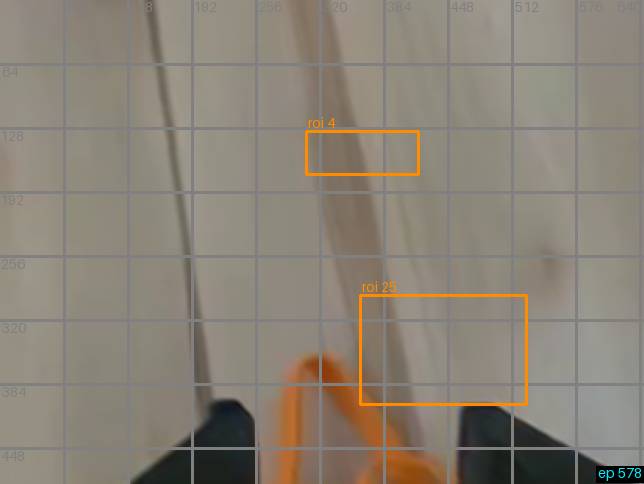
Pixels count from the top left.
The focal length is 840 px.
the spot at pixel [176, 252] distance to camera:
19.6 centimeters
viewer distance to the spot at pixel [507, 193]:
18.9 centimeters
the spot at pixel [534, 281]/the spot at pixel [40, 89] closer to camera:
the spot at pixel [534, 281]
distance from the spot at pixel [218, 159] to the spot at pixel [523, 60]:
7.5 centimeters
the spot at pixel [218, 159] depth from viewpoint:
20.2 centimeters
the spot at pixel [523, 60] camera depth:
19.8 centimeters
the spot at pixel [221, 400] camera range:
18.4 centimeters
